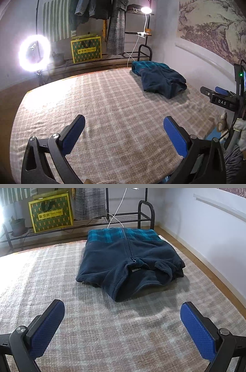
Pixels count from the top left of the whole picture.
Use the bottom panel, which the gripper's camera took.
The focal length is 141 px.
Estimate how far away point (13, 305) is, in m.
0.297
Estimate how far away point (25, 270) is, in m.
0.437
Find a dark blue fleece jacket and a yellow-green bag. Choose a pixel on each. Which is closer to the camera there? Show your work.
Dark blue fleece jacket: pixel (129, 261), depth ≈ 38.5 cm
Yellow-green bag: pixel (51, 214), depth ≈ 92.0 cm
Compare the depths: 38.5 < 92.0
Closer to the camera: dark blue fleece jacket
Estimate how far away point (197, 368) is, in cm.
17.3
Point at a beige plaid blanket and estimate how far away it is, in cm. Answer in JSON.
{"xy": [97, 329], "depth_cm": 26.7}
